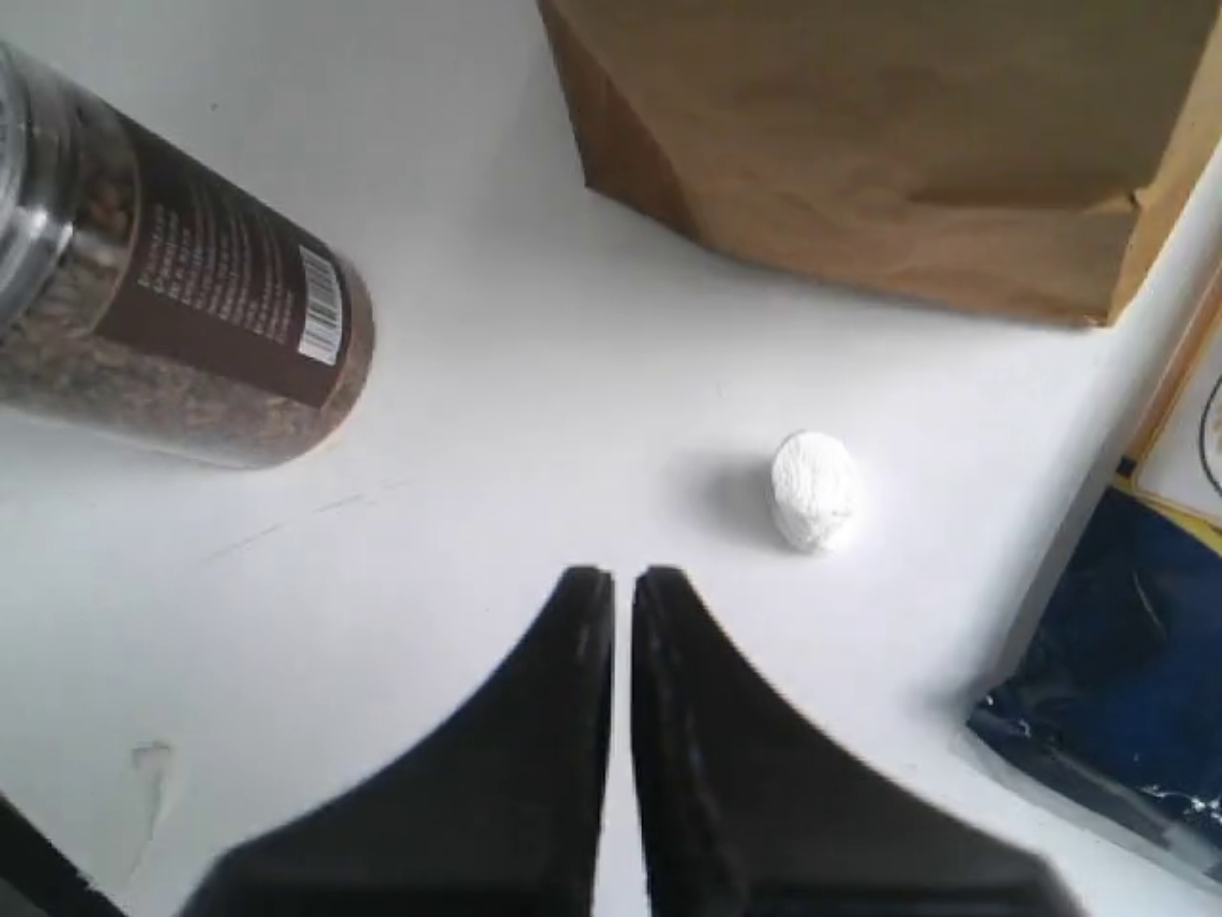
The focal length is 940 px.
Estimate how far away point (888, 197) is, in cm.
17.1
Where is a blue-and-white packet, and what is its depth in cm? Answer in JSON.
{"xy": [1108, 707], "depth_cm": 19.0}
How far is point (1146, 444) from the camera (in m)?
0.207
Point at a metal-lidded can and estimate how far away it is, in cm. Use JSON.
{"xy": [172, 306], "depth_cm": 20.7}
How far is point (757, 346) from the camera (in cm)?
24.7
